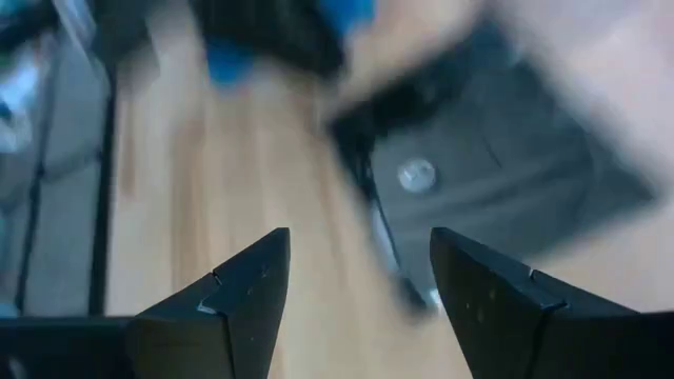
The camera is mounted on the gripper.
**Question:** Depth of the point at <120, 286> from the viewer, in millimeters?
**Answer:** 236

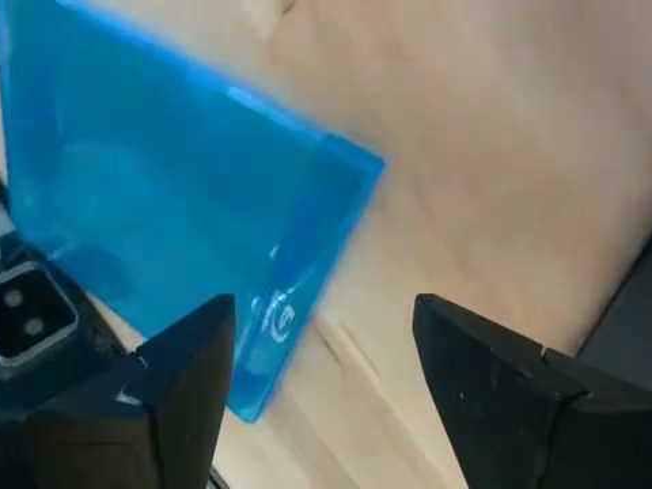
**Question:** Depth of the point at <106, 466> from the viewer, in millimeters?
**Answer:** 42

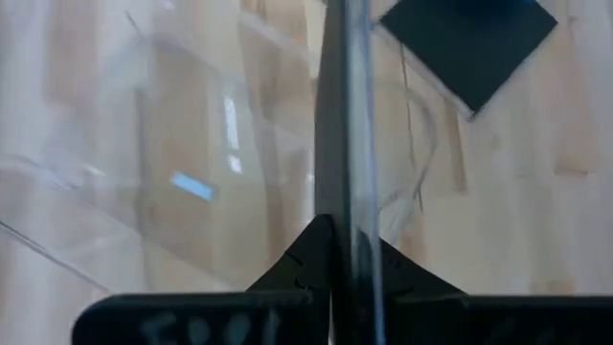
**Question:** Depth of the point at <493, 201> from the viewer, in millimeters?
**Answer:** 293

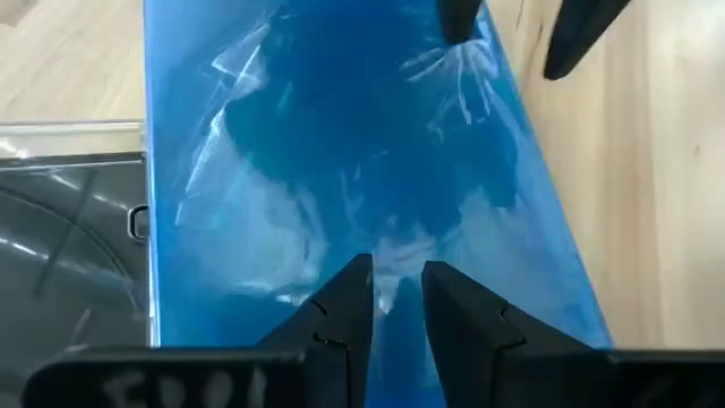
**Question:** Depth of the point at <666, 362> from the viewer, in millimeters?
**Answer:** 35

